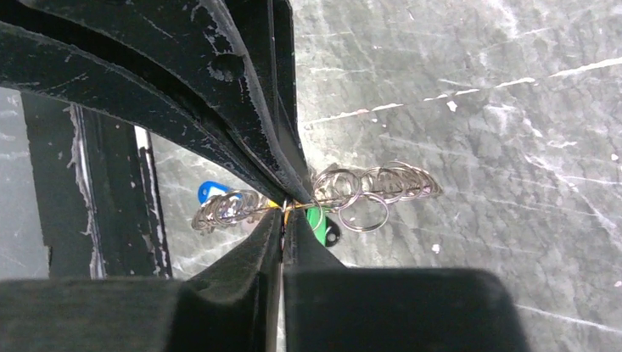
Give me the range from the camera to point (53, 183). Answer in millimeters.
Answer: That's 328mm.
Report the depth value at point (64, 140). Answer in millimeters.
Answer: Maybe 326mm.
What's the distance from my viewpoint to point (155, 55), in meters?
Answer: Its depth is about 0.07m.
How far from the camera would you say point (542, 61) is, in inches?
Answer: 11in from the camera.
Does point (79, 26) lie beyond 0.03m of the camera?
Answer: Yep.
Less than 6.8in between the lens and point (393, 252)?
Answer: Nope.
